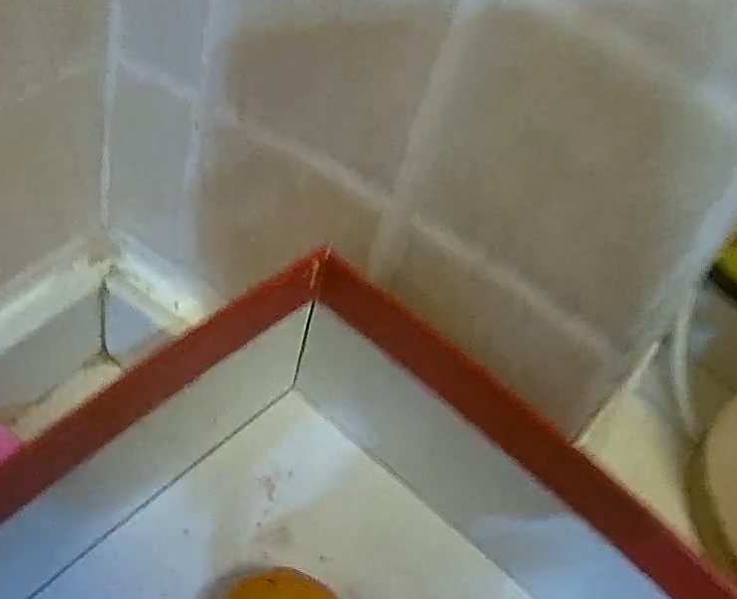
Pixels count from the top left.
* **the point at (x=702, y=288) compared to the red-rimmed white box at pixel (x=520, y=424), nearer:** The red-rimmed white box at pixel (x=520, y=424)
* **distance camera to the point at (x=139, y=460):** 18.8 cm
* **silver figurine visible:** N
